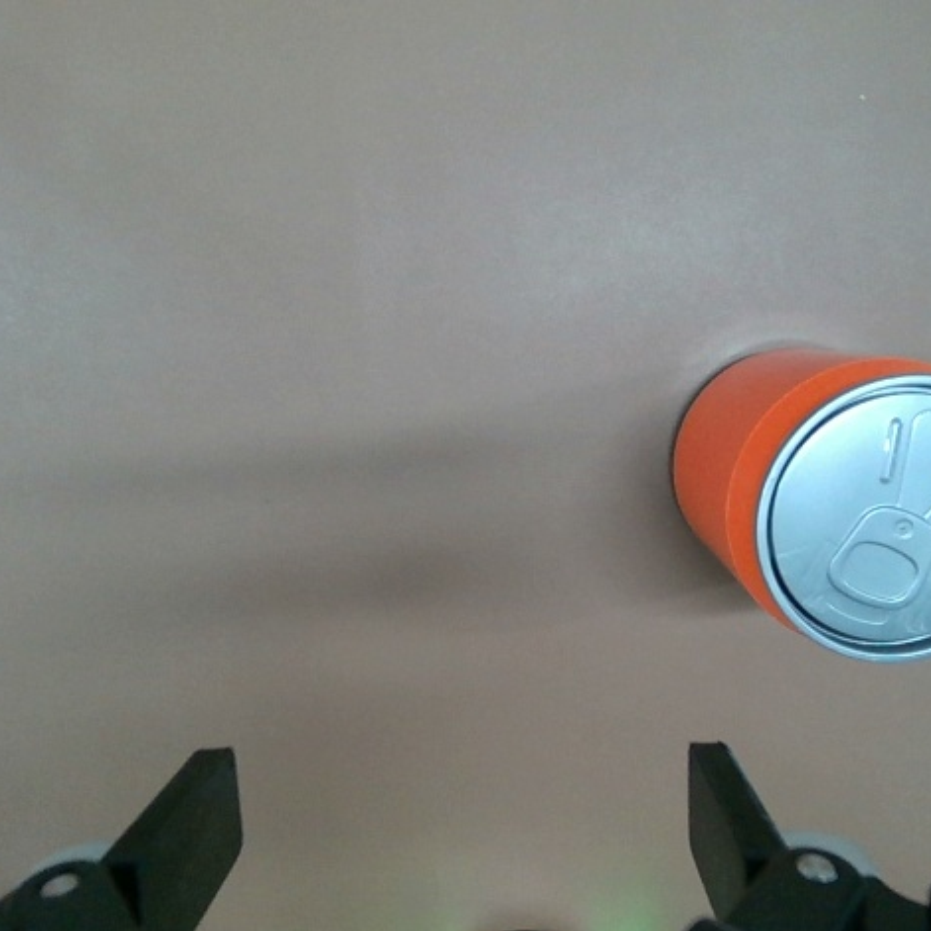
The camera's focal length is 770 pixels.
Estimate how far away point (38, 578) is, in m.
0.657
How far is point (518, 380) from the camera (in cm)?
61.4
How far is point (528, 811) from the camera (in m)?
0.693
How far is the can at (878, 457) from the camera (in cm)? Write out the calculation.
True size ≈ 16.4 cm
Edge pixels: (791, 625), (928, 364)
Size in the image = sqrt((928 - 791)^2 + (625 - 364)^2) = 295 px
Depth = focal length * true size / size in the image = 770 * 16.4 / 295 = 42.8 cm
